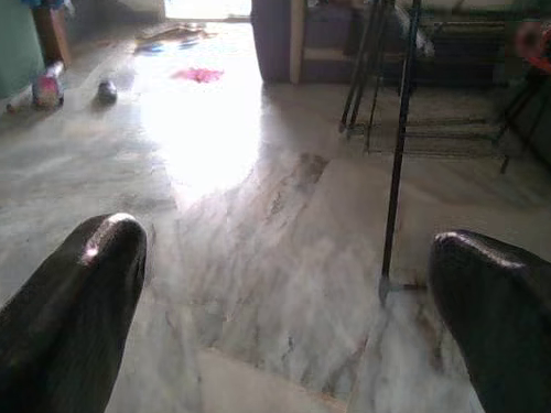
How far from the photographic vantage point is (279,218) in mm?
1279

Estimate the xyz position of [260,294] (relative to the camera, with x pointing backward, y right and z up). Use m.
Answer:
(-1.055, -0.034, -0.208)

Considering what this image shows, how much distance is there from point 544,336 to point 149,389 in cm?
91.1

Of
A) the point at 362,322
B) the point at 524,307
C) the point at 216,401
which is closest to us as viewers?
the point at 524,307

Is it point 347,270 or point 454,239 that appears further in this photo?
point 347,270

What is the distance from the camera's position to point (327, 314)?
39.99 inches

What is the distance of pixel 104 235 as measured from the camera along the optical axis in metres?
0.084

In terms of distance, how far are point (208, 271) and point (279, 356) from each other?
0.291 meters

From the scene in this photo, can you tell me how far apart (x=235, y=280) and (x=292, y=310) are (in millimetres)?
162

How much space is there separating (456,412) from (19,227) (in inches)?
45.60

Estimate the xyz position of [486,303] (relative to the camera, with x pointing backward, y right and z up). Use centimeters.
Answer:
(-8.3, 3.9, -1.8)

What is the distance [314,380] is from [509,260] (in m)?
0.876

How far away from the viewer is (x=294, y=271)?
43.94 inches

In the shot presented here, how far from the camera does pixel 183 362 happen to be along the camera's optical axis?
0.911 meters

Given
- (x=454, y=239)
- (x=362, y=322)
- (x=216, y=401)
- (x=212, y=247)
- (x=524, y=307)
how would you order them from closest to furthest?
(x=524, y=307), (x=454, y=239), (x=216, y=401), (x=362, y=322), (x=212, y=247)

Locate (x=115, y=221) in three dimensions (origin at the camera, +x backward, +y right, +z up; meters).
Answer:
(-0.091, -0.032, -0.003)

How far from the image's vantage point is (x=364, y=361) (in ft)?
3.033

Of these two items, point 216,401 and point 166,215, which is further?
point 166,215

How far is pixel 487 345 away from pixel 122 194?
4.480 feet

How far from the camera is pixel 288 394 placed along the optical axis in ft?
2.837

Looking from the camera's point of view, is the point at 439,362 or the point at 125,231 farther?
the point at 439,362

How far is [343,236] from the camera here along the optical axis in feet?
4.022

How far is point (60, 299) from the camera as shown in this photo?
0.066m
